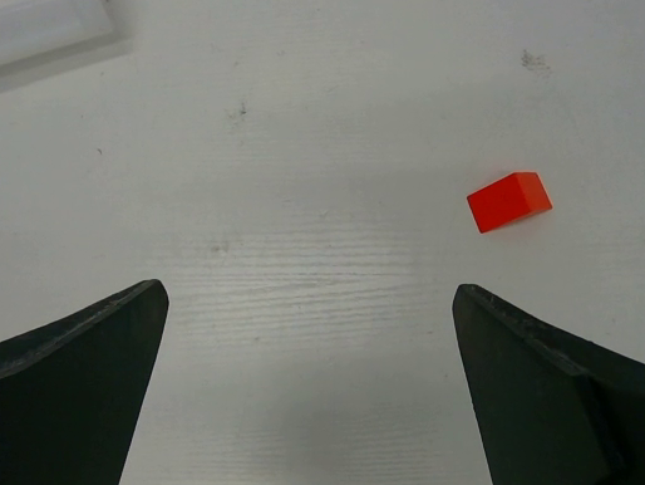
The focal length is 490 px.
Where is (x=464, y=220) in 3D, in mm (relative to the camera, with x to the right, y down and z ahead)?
(88, -14, 300)

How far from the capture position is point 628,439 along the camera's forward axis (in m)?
0.064

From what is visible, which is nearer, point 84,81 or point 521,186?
point 521,186

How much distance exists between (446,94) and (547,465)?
0.267m

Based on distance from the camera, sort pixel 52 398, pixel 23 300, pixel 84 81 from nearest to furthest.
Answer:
pixel 52 398, pixel 23 300, pixel 84 81

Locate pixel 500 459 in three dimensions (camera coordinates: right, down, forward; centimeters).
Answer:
(4.1, 5.0, 11.3)

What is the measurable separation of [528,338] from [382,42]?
0.272 m

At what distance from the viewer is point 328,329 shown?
0.291 metres

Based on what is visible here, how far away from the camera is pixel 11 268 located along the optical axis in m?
0.304

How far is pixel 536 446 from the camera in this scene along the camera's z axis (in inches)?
3.67

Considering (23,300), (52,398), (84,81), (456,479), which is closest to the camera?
(52,398)

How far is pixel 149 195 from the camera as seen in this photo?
309 millimetres

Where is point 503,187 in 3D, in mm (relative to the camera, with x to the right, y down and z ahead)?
(107, -32, 286)

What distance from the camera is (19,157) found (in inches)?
12.45

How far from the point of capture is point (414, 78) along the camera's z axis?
0.318m

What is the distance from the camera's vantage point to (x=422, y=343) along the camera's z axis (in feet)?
0.946

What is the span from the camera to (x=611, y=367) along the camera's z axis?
82mm

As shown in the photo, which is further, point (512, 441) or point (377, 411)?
point (377, 411)

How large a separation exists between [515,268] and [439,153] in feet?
0.276

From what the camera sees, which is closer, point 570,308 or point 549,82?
point 570,308

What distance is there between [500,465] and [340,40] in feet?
0.927

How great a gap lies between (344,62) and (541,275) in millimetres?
184

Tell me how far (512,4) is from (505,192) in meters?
0.139
